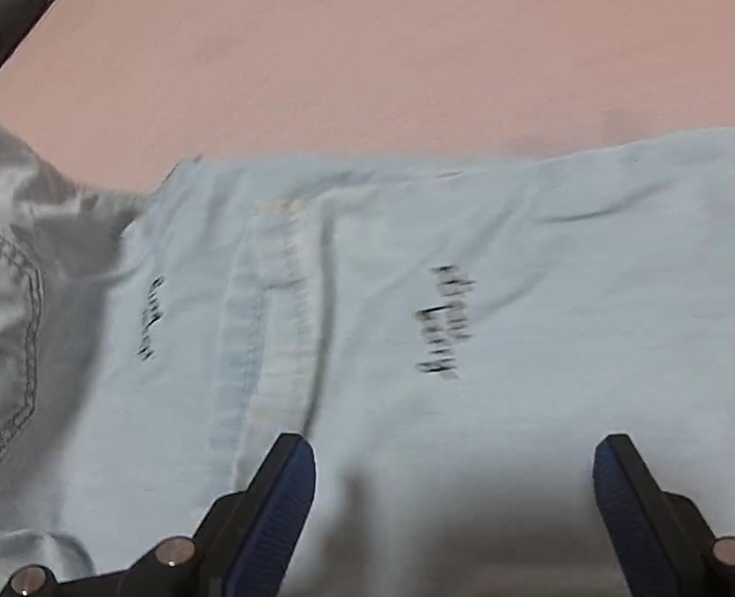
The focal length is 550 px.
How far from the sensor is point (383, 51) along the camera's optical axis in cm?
27.8

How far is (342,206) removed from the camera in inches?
7.62

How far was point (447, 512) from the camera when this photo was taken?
0.441 feet

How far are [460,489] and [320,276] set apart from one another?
0.268 ft

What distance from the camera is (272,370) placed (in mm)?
169

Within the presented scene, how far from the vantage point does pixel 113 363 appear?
7.74 inches

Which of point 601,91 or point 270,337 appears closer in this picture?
point 270,337

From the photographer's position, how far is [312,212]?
195mm

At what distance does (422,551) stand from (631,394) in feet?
0.232

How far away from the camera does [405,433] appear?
14.8 cm

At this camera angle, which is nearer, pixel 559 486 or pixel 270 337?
pixel 559 486

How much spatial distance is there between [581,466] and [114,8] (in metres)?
0.540

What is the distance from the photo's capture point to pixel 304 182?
8.15 inches

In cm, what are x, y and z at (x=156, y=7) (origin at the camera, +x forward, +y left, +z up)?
(40.3, 19.1, 24.6)

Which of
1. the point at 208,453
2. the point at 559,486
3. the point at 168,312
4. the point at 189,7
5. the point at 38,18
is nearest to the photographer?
the point at 559,486

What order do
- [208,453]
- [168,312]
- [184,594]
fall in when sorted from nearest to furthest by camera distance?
1. [184,594]
2. [208,453]
3. [168,312]

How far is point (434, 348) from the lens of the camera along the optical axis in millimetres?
160

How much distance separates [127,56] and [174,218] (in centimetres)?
23.0

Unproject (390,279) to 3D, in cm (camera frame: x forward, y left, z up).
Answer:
(17.5, -0.7, 0.6)

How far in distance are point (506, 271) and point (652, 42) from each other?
18.4 cm

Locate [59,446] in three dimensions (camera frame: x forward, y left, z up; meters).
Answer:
(0.180, 0.119, -0.054)

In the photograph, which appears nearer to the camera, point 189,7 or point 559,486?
point 559,486

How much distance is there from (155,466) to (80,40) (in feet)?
1.393
